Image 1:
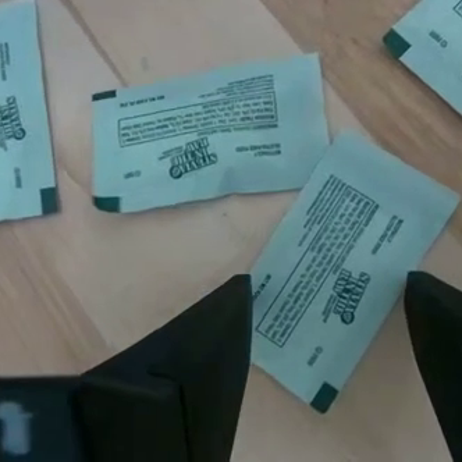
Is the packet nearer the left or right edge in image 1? Right
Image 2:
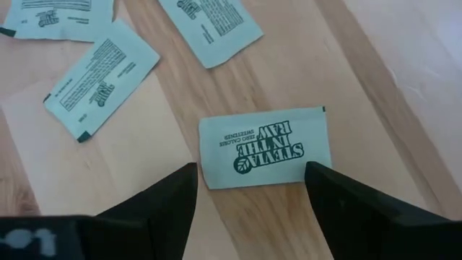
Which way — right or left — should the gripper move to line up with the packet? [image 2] Left
